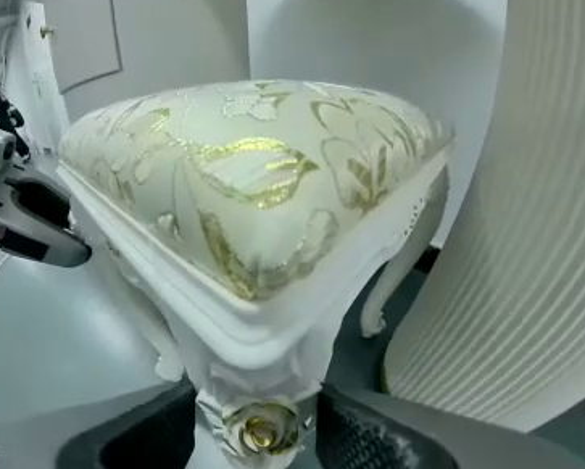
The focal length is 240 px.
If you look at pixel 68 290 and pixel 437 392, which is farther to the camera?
pixel 68 290

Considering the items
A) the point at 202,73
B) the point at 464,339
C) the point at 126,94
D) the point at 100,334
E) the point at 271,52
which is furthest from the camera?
the point at 271,52

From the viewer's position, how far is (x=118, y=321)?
1.544ft

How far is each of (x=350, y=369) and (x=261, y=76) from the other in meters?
0.783

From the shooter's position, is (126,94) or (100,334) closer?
(126,94)

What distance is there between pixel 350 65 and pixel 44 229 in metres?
0.664

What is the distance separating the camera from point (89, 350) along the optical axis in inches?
15.47

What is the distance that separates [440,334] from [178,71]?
508 mm

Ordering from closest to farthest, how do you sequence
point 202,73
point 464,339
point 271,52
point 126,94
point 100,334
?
point 464,339 < point 126,94 < point 202,73 < point 100,334 < point 271,52

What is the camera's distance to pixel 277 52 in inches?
23.73

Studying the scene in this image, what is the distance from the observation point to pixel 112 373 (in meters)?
0.363

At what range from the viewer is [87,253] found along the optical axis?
0.184 m

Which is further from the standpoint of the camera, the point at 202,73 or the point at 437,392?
the point at 202,73

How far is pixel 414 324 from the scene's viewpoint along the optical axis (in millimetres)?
280

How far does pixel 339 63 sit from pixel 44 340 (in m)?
1.003

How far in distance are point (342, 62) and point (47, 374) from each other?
0.998 meters

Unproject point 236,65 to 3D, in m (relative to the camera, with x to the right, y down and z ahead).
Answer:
(-0.095, -0.313, 0.399)

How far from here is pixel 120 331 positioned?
1.477 ft

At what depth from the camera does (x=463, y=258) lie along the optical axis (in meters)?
0.213

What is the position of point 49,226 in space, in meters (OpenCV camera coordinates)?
(-0.214, -0.014, 0.156)

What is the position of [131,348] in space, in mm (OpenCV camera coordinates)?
(-344, 241, 418)

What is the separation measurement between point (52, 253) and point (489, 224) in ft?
1.258

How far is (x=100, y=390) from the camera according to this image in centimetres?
32.7
